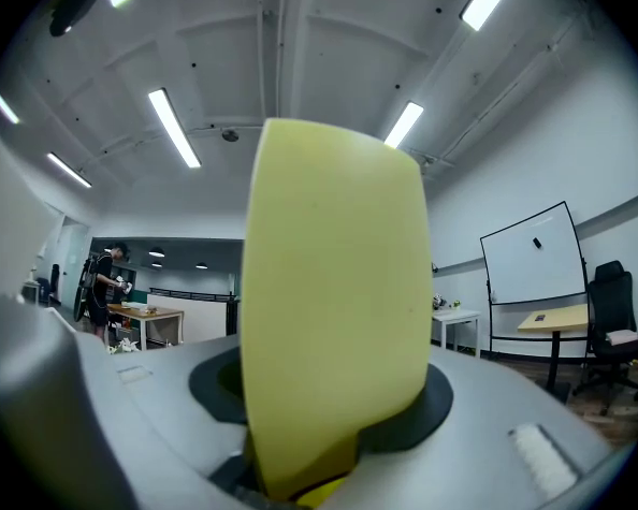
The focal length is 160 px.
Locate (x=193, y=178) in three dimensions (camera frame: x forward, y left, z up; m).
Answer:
(2.862, 2.775, 1.664)

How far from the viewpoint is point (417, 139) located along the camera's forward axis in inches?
72.75

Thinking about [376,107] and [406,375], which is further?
[376,107]

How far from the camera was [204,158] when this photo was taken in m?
2.447

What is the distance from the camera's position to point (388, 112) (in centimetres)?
166.1

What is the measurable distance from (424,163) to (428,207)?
1035 mm

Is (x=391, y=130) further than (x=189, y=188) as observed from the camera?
No

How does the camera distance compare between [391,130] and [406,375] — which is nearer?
[406,375]

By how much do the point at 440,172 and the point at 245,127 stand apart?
10.171 feet

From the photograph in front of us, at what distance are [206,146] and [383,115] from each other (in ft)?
9.661

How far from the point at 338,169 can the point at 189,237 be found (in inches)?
143.55

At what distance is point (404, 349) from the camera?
0.043 m

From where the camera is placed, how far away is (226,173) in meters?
2.899

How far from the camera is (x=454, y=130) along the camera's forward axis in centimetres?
152.2

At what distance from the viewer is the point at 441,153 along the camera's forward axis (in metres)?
1.916

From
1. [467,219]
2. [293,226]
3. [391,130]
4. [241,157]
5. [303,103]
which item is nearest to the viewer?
[293,226]

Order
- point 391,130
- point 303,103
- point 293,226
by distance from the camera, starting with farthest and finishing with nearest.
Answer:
point 303,103
point 391,130
point 293,226

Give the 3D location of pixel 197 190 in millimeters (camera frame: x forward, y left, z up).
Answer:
(2849, 2609, 1357)

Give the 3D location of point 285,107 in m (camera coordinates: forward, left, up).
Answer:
(1.607, 0.441, 1.873)

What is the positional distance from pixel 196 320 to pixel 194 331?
0.638ft

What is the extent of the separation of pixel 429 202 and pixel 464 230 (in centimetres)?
93.4

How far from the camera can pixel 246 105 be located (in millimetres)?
1660

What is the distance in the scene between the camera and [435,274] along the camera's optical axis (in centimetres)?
255.6
